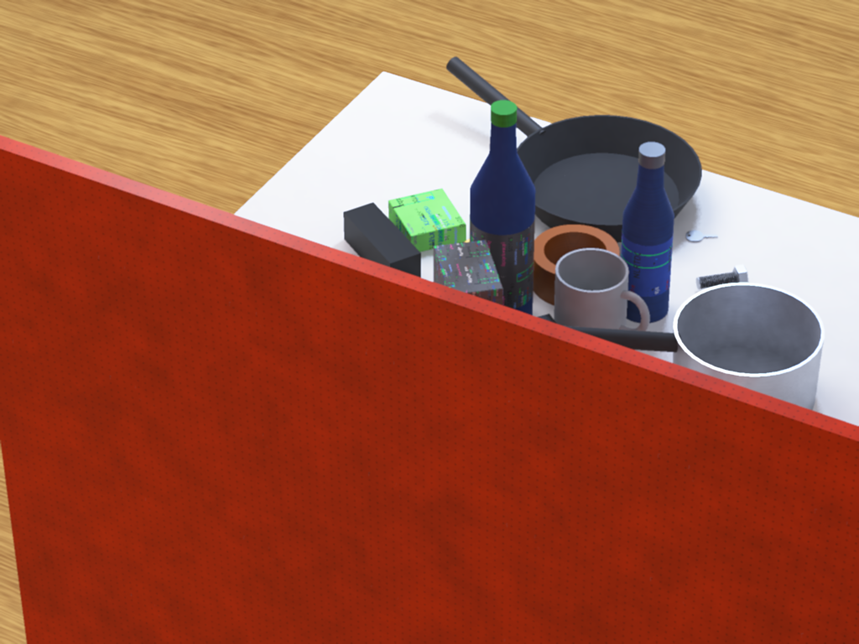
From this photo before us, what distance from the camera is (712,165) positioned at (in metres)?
4.911

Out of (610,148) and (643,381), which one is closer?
(643,381)

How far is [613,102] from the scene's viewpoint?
16.624 feet

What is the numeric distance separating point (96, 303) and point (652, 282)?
0.694 meters

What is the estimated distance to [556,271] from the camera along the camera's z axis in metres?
3.280

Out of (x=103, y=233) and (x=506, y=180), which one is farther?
(x=506, y=180)

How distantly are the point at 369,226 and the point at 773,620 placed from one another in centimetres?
89.9

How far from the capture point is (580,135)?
11.854 feet

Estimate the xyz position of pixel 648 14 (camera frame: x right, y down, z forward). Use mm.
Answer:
(413, -579, 5300)

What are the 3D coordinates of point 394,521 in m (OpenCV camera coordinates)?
(-0.036, 0.209, 2.945)

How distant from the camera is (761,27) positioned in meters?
5.263

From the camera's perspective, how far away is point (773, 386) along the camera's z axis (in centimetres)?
313.3

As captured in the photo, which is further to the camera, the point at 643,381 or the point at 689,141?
the point at 689,141

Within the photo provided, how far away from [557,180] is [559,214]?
0.237ft

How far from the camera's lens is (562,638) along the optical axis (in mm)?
2914

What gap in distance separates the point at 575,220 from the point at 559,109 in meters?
1.638

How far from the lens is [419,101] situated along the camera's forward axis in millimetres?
3723
